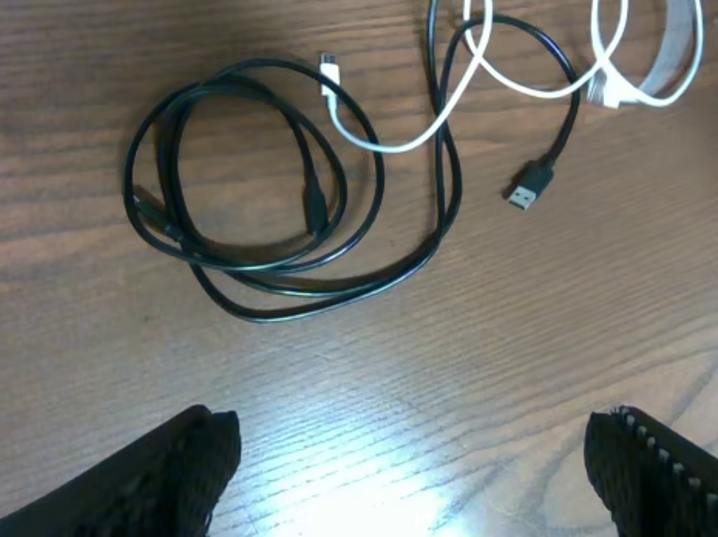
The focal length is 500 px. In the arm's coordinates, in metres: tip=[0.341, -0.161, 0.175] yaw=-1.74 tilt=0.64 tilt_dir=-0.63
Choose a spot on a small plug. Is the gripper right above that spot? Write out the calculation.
Small plug: at (533, 179)
Where the gripper would land: (306, 359)
Error right in the picture: about 0.132 m
Error up in the picture: about 0.107 m
Picture right, in the arm's axes = (cos(yaw), sin(yaw)) = (cos(-1.74), sin(-1.74)) = (-0.168, -0.986)
Picture up, in the arm's axes = (-sin(yaw), cos(yaw)) = (0.986, -0.168)
Move = error right * picture right + error up * picture up = 0.132 * (-0.168, -0.986) + 0.107 * (0.986, -0.168) = (0.083, -0.148) m
Goal = tip + move = (0.341, -0.161) + (0.083, -0.148) = (0.424, -0.309) m
Length of the move = sqrt(0.083^2 + (-0.148)^2) = 0.170 m
Lined up (within 0.02 m)? 0.170 >= 0.02, so no
